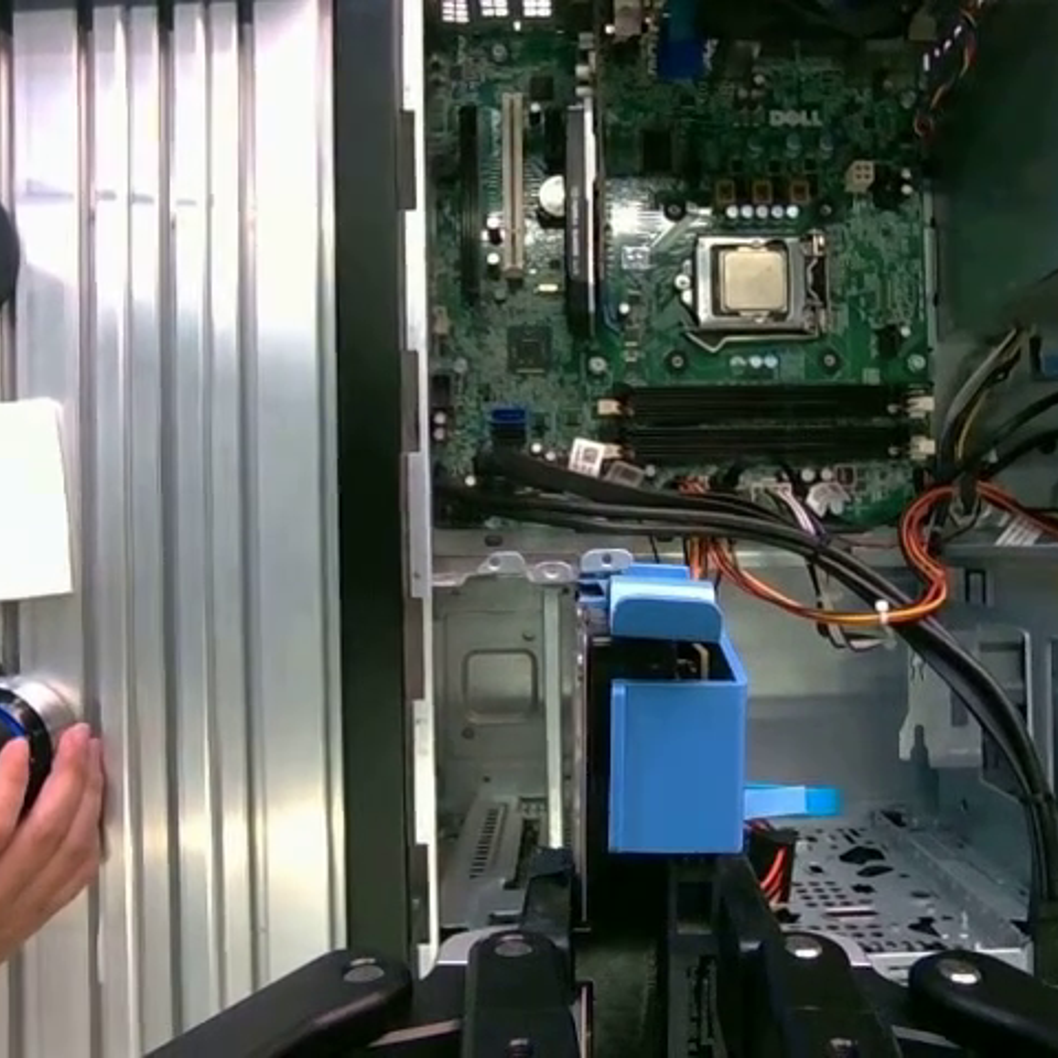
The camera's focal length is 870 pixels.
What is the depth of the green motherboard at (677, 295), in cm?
43.2
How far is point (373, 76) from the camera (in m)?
0.266
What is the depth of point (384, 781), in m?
0.262
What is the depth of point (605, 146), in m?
0.427
